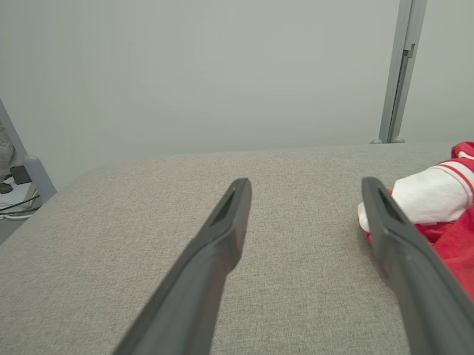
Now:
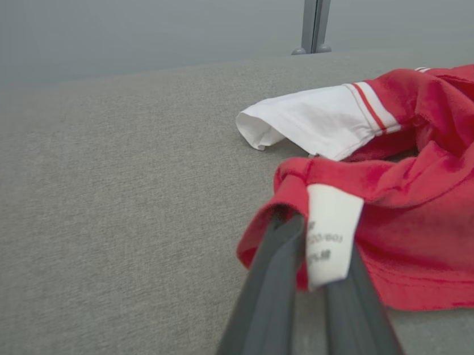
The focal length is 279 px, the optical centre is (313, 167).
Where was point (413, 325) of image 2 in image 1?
hidden
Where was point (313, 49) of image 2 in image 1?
[389, 140]
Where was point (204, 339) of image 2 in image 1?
[316, 314]
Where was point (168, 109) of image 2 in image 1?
[290, 173]
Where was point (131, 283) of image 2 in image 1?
[270, 272]
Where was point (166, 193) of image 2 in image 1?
[291, 224]
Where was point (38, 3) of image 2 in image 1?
[201, 101]
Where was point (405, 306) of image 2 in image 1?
hidden
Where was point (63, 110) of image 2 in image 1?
[223, 168]
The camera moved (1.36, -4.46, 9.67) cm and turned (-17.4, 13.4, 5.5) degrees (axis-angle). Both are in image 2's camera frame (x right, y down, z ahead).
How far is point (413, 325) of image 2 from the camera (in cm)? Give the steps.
In image 1: hidden, so can't triangulate
Depth ≈ 16.6 cm
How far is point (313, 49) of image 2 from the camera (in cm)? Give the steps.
In image 1: (389, 140)
Lens distortion: small
With the camera's turn undone = (389, 140) rotated by (17.4, -13.4, -5.5) degrees = (318, 47)
Disparity in x = 318 - 313 = 5 px, too small to triangulate
Depth ≈ 71.1 cm
